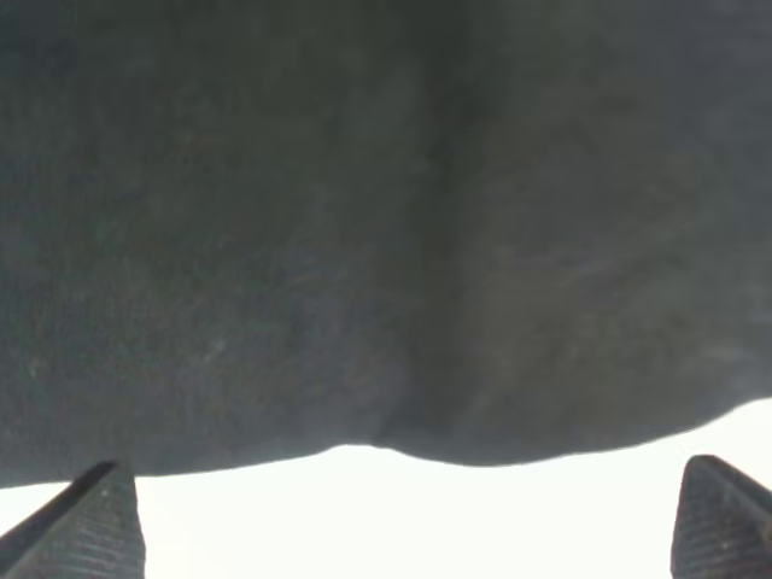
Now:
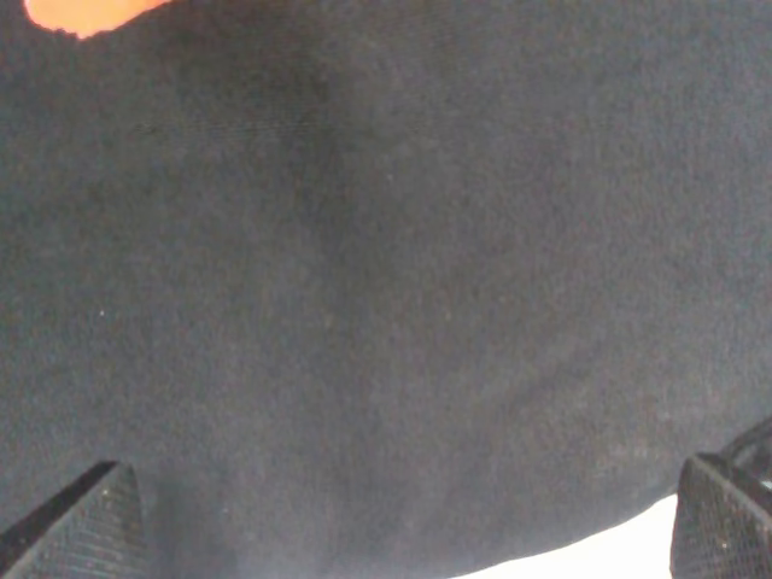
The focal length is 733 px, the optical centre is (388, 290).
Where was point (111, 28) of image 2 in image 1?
out of view
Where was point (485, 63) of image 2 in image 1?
out of view
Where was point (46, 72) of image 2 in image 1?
out of view
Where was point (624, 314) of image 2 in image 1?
[743, 200]
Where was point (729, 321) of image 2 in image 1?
out of view
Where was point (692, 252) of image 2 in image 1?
out of view
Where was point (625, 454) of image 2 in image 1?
[714, 354]
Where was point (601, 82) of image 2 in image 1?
out of view
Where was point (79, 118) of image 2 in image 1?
out of view
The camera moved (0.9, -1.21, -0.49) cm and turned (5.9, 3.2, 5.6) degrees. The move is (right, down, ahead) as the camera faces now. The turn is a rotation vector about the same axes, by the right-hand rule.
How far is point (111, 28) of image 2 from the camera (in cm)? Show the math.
In image 1: out of view, so can't triangulate
Depth by eye: about 11.1 cm
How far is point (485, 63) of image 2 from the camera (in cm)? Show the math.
In image 1: out of view, so can't triangulate
Depth by eye: about 11.8 cm
